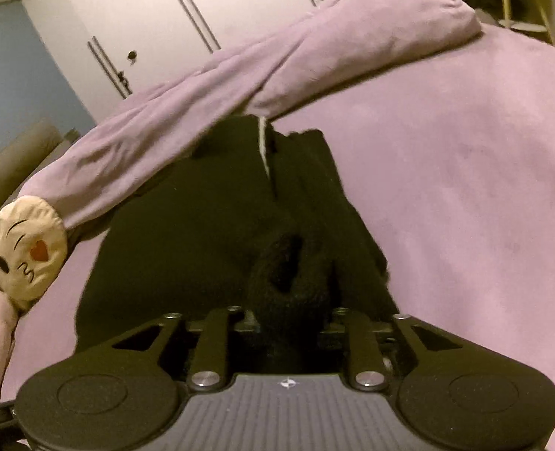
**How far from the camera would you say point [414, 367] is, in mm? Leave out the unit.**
58

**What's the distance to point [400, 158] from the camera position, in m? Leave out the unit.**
0.242

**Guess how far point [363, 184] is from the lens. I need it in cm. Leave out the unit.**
24.3

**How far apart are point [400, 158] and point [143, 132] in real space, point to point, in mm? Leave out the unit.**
461

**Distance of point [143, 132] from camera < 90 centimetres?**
Yes

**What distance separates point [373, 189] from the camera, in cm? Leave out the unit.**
23.0

